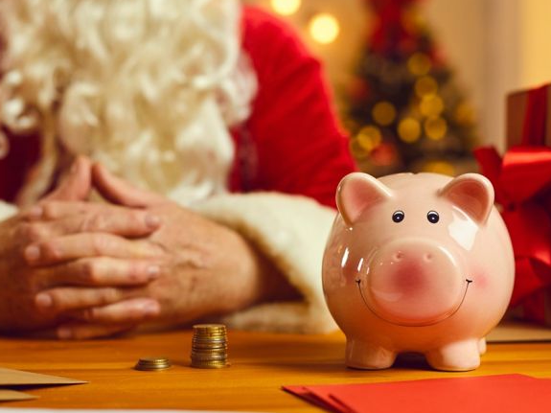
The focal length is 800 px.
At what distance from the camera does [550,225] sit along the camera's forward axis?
3.05 feet

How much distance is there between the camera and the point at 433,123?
152 inches

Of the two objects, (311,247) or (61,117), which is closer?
(311,247)

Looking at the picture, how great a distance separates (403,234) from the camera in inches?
25.2

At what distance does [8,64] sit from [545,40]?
3068mm

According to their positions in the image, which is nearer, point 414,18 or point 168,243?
point 168,243

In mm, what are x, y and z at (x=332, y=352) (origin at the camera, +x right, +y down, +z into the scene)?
(58, 147, 799)

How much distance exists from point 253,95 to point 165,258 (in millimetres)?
714

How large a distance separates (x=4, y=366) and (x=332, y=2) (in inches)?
152

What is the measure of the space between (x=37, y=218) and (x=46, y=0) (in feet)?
2.46

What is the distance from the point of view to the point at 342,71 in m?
4.33

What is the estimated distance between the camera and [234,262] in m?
0.99

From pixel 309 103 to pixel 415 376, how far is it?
984 millimetres

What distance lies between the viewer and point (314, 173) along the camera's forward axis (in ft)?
4.91

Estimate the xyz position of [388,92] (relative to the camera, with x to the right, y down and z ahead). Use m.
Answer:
(0.55, -0.56, 3.90)

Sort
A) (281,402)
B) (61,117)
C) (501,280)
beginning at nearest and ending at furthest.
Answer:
(281,402) → (501,280) → (61,117)

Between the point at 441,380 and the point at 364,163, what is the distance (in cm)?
328

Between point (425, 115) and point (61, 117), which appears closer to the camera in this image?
point (61, 117)

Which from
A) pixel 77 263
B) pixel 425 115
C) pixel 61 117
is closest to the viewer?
pixel 77 263

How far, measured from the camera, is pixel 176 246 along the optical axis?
0.97m

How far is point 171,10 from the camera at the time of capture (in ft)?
5.10

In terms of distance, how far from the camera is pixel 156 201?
1041mm

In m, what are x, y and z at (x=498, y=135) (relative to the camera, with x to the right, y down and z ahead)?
(1.17, -0.37, 4.15)
